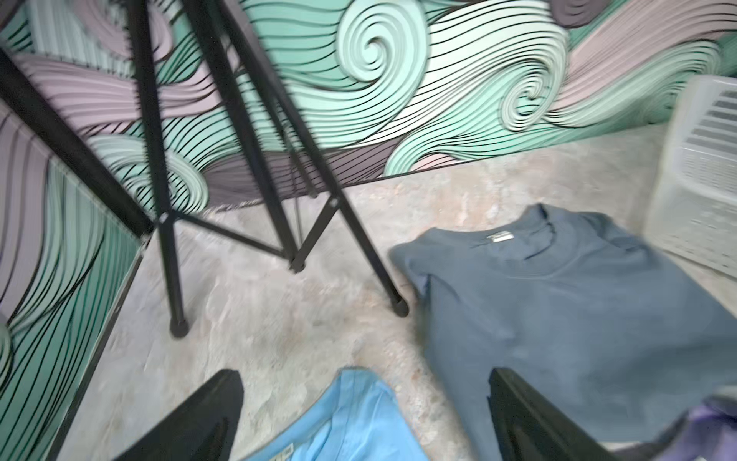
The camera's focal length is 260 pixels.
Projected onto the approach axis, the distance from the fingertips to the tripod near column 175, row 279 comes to 143 millimetres.
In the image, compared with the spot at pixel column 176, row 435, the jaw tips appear higher.
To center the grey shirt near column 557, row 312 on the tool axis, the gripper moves 212 millimetres to the right and 113 millimetres down.
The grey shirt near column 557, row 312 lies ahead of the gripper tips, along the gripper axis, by 152 millimetres.
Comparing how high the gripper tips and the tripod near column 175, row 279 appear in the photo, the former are lower.
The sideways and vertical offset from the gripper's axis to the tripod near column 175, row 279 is 185 millimetres to the left and 65 millimetres down.
